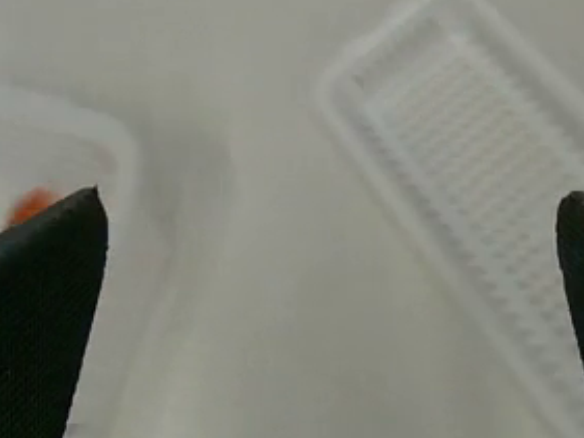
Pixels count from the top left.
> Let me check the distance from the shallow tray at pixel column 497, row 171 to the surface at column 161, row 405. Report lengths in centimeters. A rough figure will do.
22cm
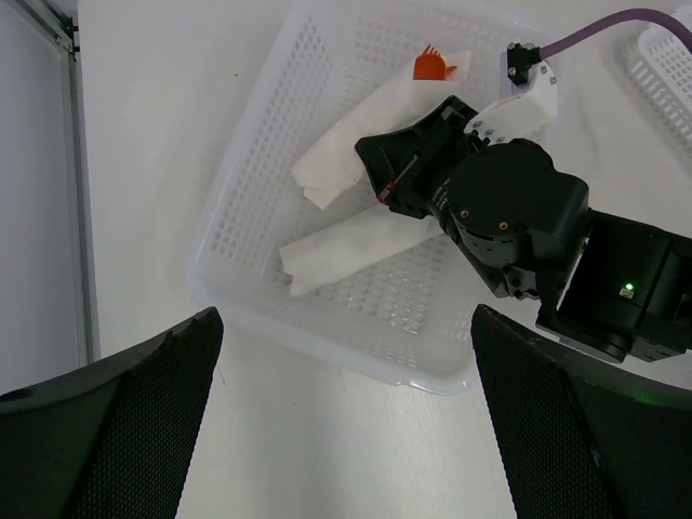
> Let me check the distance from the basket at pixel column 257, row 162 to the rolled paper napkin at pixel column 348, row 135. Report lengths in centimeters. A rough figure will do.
9cm
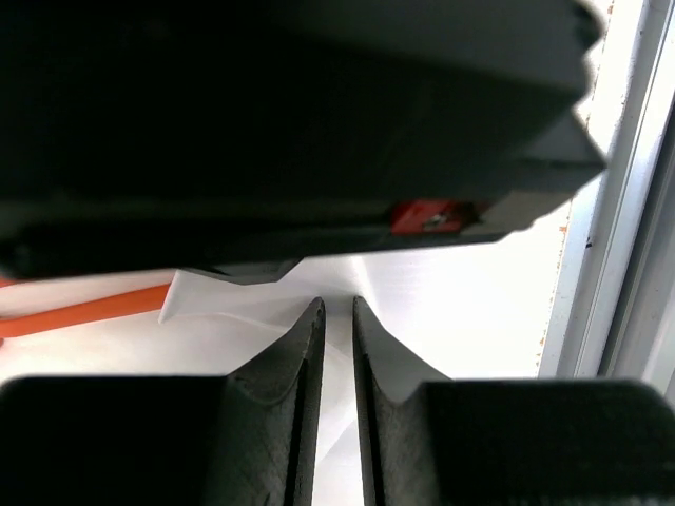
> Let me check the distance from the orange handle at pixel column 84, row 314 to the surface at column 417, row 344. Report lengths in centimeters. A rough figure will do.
13cm
